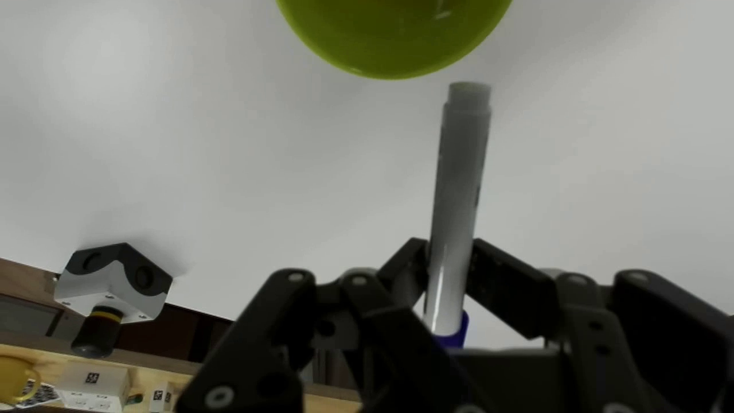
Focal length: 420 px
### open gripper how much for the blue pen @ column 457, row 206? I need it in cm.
1.5 cm

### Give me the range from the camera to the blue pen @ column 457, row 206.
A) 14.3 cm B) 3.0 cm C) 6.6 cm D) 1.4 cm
A

